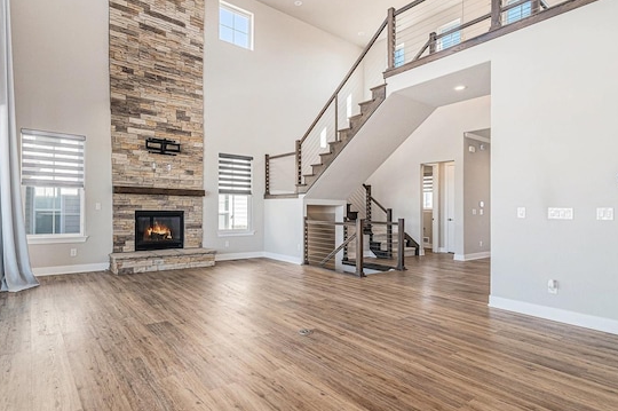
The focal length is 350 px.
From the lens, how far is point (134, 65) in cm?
671

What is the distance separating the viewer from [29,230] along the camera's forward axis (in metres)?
5.70

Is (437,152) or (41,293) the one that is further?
(437,152)

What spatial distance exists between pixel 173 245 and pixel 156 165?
1690 millimetres

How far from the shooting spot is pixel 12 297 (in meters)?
4.46

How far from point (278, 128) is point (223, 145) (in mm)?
1669

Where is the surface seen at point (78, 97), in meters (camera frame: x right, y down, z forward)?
(-4.16, -1.94, 6.12)

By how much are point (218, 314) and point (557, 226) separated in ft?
12.6

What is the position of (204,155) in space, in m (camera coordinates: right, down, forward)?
(-2.32, -1.11, 7.63)

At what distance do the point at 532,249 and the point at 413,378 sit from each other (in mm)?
2494

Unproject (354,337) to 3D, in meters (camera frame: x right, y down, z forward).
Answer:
(0.41, 1.22, 3.29)

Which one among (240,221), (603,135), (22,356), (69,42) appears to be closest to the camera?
(22,356)

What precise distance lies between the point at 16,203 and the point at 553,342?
665 cm

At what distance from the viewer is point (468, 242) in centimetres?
844

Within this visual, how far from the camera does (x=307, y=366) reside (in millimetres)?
2647

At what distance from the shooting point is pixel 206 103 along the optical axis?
7691mm

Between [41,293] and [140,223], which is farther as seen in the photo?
[140,223]

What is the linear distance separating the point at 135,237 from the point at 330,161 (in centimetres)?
409

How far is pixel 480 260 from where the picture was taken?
27.4ft

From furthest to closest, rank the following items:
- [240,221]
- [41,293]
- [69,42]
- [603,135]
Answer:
1. [240,221]
2. [69,42]
3. [41,293]
4. [603,135]

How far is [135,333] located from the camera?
3.26 metres

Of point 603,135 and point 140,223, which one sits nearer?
point 603,135

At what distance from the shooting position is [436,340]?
3.24 meters
